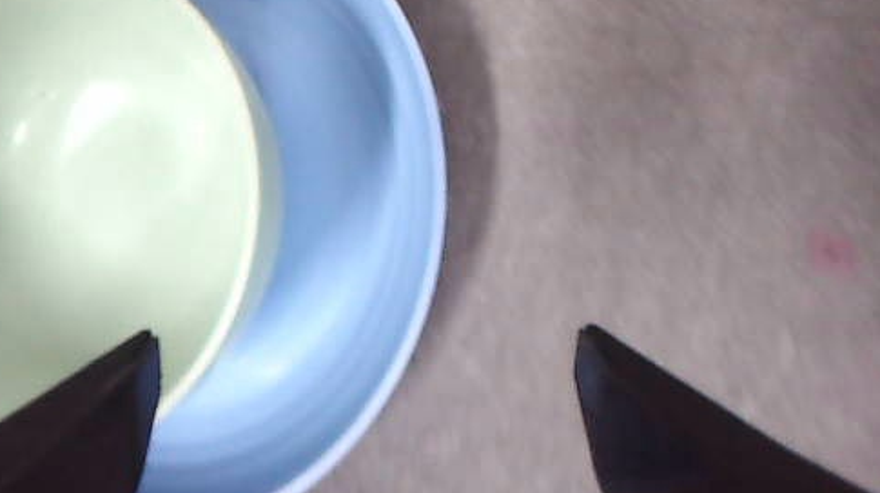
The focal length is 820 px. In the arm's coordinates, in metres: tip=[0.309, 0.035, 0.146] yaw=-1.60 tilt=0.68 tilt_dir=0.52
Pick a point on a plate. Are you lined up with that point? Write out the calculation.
Plate: pixel (351, 182)
Spot straight below the gripper: (527, 338)
Gap right in the picture: about -0.050 m
Gap up in the picture: about 0.047 m
Picture right, in the arm's axes = (cos(yaw), sin(yaw)) = (cos(-1.60), sin(-1.60)) = (-0.029, -1.000)
Picture up, in the arm's axes = (-sin(yaw), cos(yaw)) = (1.000, -0.029)
Move = gap right * picture right + gap up * picture up = -0.050 * (-0.029, -1.000) + 0.047 * (1.000, -0.029) = (0.048, 0.049) m
New position = tip + move = (0.309, 0.035) + (0.048, 0.049) = (0.357, 0.084) m
Length of the move = sqrt(0.048^2 + 0.049^2) = 0.069 m
Lined up (within 0.02 m)? 0.069 >= 0.02, so no
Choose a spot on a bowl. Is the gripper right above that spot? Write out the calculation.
Bowl: pixel (53, 189)
Spot straight below the gripper: (527, 338)
Gap right in the picture: about -0.162 m
Gap up in the picture: about 0.049 m
Picture right, in the arm's axes = (cos(yaw), sin(yaw)) = (cos(-1.60), sin(-1.60)) = (-0.029, -1.000)
Picture up, in the arm's axes = (-sin(yaw), cos(yaw)) = (1.000, -0.029)
Move = gap right * picture right + gap up * picture up = -0.162 * (-0.029, -1.000) + 0.049 * (1.000, -0.029) = (0.054, 0.161) m
New position = tip + move = (0.309, 0.035) + (0.054, 0.161) = (0.363, 0.196) m
Length of the move = sqrt(0.054^2 + 0.161^2) = 0.170 m
Lined up (within 0.02 m)? 0.170 >= 0.02, so no
